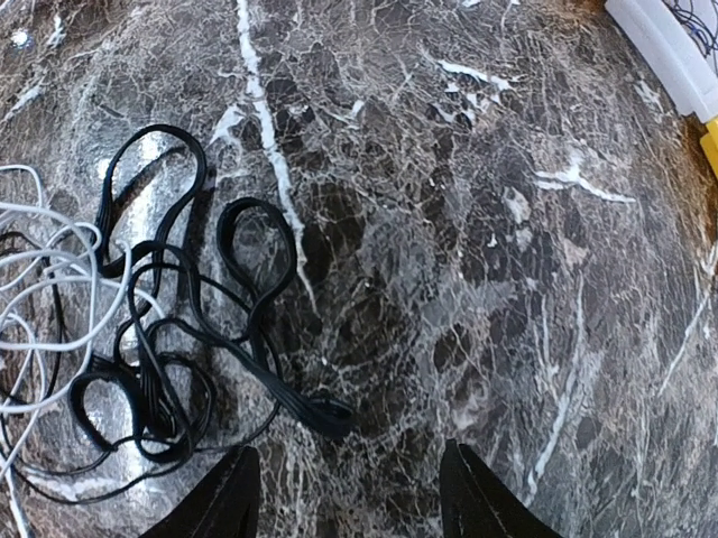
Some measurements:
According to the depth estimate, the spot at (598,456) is 0.144 m from the camera.
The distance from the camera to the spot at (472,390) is 0.142 m.
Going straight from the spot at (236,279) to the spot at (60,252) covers 0.080 m.
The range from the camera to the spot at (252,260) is 0.141 m.
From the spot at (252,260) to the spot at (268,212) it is 0.019 m.
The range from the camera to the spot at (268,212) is 0.142 m.
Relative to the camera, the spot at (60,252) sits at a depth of 0.129 m.
